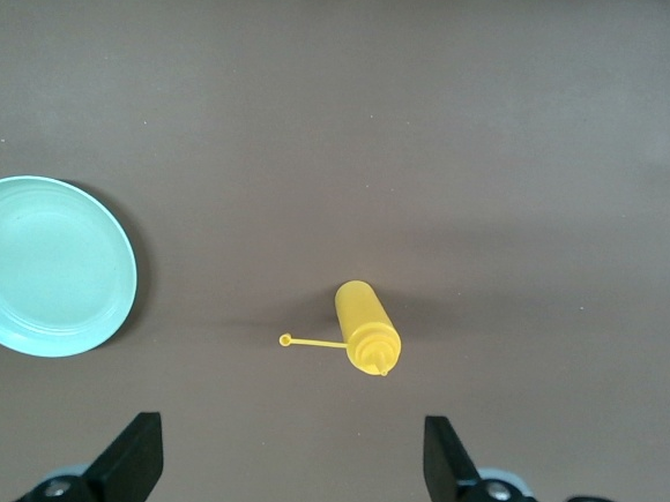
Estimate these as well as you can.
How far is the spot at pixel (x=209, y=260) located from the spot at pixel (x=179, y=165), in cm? 10.7 cm.
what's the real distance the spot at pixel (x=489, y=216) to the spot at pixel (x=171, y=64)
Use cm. 37.7 cm.
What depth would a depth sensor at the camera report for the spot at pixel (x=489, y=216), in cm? 50.9 cm.
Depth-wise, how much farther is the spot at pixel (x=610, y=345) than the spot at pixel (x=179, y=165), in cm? 8.1 cm.
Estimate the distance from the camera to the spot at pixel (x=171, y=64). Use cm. 45.4 cm.
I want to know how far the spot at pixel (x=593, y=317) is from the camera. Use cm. 54.7 cm.
